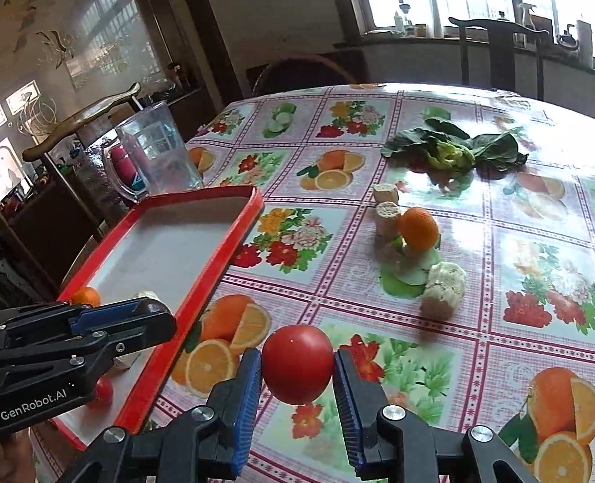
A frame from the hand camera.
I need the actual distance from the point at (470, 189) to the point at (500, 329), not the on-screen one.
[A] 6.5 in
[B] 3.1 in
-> [A] 6.5 in
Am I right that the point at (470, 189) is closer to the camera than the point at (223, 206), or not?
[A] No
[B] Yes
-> [B] Yes
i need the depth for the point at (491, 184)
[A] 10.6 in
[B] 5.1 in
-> [A] 10.6 in
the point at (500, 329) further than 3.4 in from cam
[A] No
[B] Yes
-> [B] Yes
